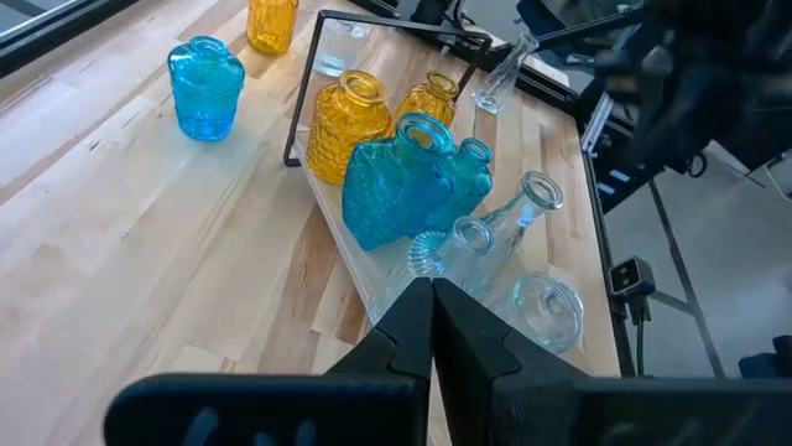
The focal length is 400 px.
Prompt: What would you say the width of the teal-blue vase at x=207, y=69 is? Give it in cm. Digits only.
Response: 6.6

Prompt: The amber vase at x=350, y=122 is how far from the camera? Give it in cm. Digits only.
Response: 35.5

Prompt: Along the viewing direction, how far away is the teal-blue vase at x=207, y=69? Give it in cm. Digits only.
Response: 37.7

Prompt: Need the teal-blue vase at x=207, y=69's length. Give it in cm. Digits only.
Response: 10.3

